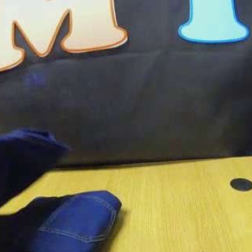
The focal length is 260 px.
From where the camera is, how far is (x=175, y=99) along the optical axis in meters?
0.598

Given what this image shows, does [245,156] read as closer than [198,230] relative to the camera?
No

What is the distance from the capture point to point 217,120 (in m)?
0.610

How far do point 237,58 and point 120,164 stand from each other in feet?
1.415

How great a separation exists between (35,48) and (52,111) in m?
0.187

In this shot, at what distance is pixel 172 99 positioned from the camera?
0.598 metres

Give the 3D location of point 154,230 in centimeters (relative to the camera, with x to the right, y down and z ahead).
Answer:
(4.6, 21.6, 42.9)

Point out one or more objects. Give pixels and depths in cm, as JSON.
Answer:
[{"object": "jeans", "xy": [24, 240], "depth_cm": 39.1}]

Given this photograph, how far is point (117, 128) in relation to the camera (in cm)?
63.6

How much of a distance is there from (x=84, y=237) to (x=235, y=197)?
326 millimetres

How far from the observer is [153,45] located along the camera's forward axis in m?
0.558

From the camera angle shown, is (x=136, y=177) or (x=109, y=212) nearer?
(x=109, y=212)

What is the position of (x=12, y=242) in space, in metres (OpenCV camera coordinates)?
(-0.225, 0.224, 0.397)

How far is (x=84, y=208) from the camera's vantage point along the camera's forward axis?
44.1 centimetres

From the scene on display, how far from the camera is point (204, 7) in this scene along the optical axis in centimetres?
51.3

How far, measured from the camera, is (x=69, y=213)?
0.436 m

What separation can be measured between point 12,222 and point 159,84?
46.9 cm
